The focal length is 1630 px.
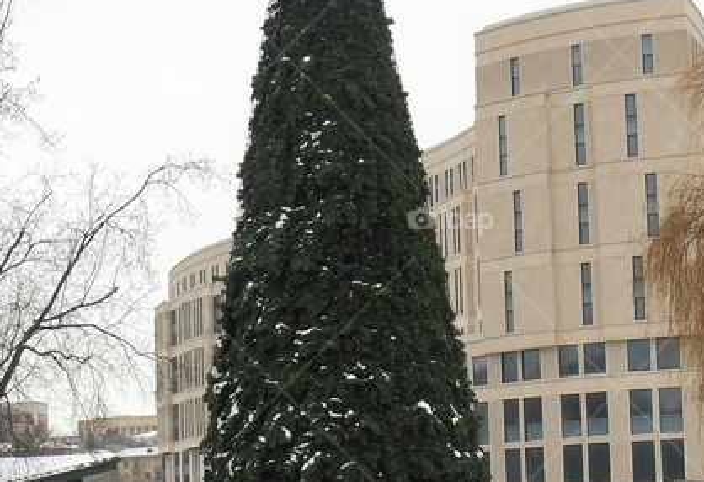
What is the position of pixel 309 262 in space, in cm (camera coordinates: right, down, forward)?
(-45, 22, 1717)

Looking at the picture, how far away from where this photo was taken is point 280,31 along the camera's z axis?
18.6 metres

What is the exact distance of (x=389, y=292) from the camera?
17319 millimetres

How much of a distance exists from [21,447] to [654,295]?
641 inches

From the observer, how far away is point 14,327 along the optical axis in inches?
1454

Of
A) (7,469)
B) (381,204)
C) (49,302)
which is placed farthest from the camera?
(7,469)

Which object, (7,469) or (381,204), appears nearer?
(381,204)

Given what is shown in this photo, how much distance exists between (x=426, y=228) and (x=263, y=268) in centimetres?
188

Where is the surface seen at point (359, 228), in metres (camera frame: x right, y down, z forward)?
(0.08, -0.14, 17.58)

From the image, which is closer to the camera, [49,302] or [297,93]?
[297,93]

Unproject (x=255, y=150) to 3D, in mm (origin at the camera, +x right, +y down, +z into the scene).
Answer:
(-1081, -1008, 18377)

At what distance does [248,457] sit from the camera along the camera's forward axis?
16988mm

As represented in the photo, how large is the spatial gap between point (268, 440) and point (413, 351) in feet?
6.09

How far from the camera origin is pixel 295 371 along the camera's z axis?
17.1 m

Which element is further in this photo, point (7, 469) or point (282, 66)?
point (7, 469)

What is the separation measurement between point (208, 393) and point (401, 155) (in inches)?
133

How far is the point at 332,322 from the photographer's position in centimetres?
1718

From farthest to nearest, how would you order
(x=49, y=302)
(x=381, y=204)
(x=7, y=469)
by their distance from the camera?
(x=7, y=469) > (x=49, y=302) > (x=381, y=204)

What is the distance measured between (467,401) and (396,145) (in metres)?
2.95

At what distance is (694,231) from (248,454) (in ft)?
42.3

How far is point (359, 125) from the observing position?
706 inches

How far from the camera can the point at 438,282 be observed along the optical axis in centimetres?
1825

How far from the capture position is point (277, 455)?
16.9 metres
